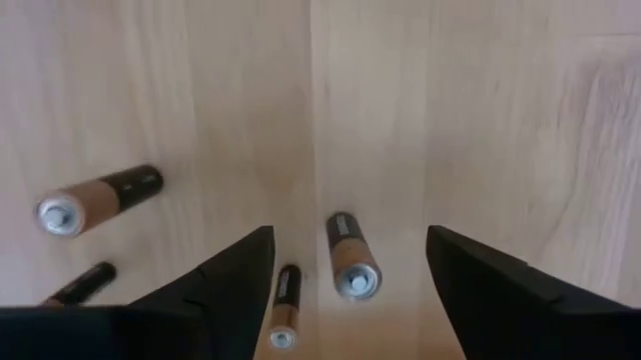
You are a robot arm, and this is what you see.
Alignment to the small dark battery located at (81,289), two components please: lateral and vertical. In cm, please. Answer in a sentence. Go 10.1cm to the left and 2.4cm down.
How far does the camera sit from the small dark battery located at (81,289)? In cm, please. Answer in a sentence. The camera is 12.0cm from the small dark battery located at (81,289).
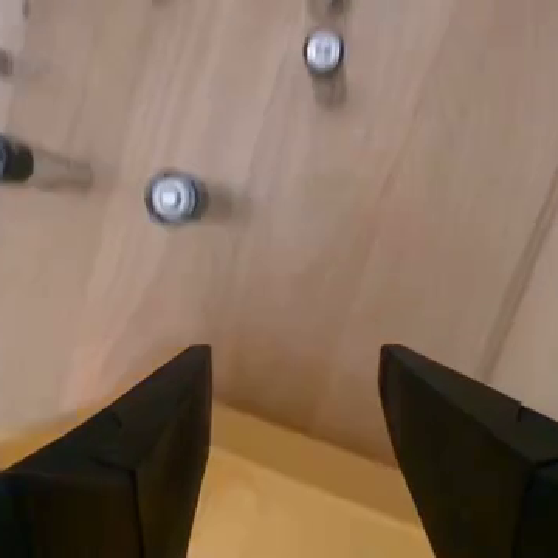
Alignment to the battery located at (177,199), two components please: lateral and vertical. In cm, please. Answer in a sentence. Go 3.3cm to the left and 2.8cm up.
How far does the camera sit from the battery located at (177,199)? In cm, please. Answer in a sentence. The camera is 14.9cm from the battery located at (177,199).
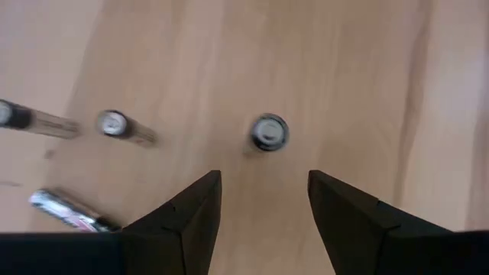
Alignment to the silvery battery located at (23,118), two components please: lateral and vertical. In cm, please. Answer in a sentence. Go 10.0cm to the left and 3.0cm up.
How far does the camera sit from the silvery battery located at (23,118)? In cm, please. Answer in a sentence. The camera is 9.9cm from the silvery battery located at (23,118).
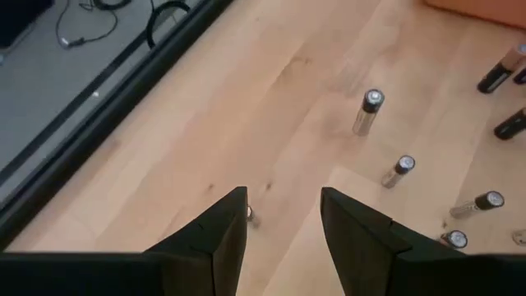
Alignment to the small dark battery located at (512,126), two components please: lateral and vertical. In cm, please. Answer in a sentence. Go 19.0cm to the right and 0.1cm up.
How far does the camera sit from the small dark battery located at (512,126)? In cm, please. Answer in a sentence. The camera is 21.4cm from the small dark battery located at (512,126).
